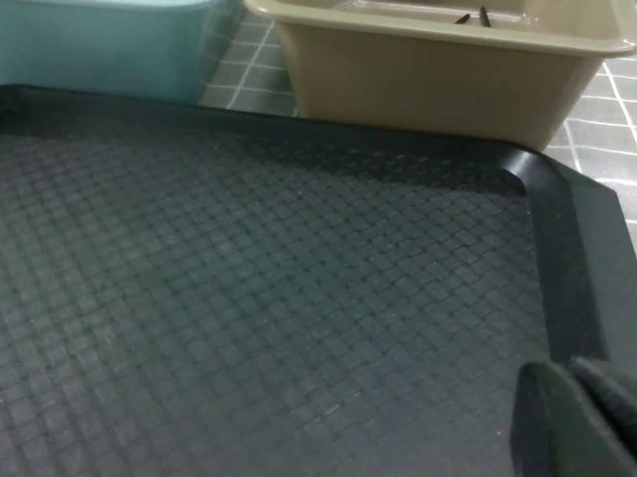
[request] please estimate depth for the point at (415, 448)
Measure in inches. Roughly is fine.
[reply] Around 9 inches
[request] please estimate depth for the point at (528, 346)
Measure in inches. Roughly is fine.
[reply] Around 11 inches
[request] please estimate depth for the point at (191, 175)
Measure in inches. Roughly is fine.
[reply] Around 14 inches
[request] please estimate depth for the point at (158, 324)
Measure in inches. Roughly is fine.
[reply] Around 11 inches
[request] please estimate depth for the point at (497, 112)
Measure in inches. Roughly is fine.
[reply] Around 14 inches
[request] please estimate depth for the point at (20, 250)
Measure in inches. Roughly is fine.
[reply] Around 12 inches
